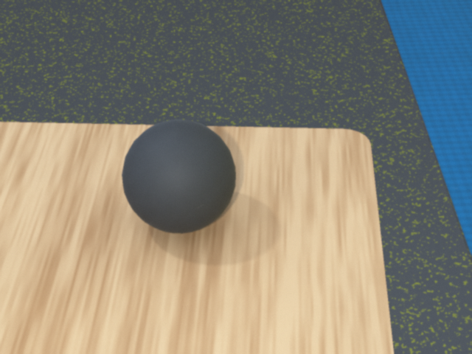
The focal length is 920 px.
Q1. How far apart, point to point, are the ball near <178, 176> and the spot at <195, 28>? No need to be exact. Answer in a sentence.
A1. The distance separating the ball near <178, 176> and the spot at <195, 28> is roughly 23cm.

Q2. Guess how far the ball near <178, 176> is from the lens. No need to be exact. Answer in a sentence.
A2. The ball near <178, 176> lies at roughly 43cm from the camera.

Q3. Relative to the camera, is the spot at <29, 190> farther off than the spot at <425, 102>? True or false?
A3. false

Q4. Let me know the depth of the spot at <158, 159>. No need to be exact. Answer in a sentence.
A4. From the viewpoint of this photo, the spot at <158, 159> is 43cm away.

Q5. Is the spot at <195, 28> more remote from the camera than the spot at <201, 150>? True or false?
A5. true

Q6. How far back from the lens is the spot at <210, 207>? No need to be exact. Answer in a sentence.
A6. The spot at <210, 207> sits 44cm from the camera.

